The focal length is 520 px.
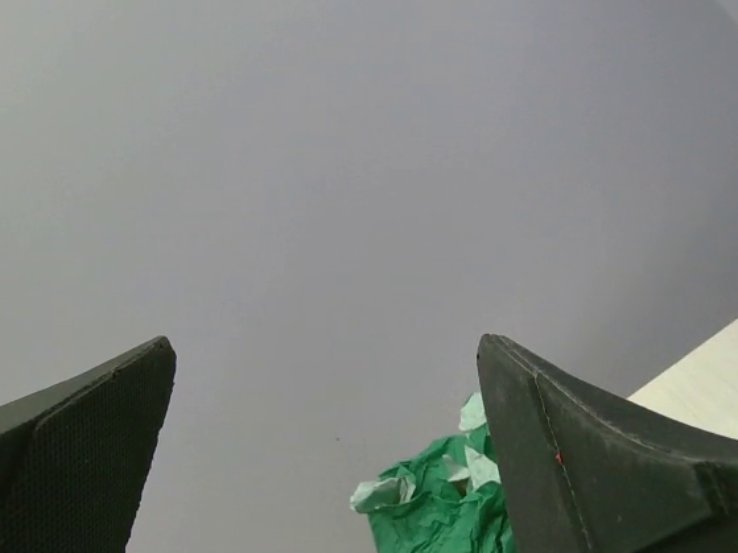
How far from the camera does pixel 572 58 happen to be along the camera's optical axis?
55.0 cm

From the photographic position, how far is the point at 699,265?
22.58 inches

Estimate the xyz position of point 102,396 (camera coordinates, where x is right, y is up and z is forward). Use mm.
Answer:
(-53, -24, 101)

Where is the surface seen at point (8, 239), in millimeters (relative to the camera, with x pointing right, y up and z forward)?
(-353, 36, 491)

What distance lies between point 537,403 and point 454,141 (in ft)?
1.556

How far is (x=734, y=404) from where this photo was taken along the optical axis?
1.246ft

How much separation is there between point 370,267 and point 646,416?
472 mm

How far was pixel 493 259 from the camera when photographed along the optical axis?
575 mm

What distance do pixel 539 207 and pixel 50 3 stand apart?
52.3 cm

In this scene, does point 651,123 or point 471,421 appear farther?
point 651,123

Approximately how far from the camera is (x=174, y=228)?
51.3cm

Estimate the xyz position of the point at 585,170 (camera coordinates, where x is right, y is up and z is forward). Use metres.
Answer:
(0.233, 0.114, 0.564)

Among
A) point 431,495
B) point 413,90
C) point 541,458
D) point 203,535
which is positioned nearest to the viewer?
point 541,458

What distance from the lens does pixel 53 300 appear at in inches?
19.83

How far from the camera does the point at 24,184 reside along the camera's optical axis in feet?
1.596

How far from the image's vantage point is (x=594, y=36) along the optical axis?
55.1cm

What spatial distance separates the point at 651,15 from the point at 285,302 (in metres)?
0.492

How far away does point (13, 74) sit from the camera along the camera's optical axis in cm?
47.4

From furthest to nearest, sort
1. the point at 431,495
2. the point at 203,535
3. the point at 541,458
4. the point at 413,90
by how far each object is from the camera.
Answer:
the point at 203,535, the point at 413,90, the point at 431,495, the point at 541,458

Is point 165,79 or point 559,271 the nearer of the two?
point 165,79

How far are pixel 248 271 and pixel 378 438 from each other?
0.238 m

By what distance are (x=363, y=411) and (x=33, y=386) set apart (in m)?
0.344

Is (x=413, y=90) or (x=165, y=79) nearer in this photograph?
(x=165, y=79)
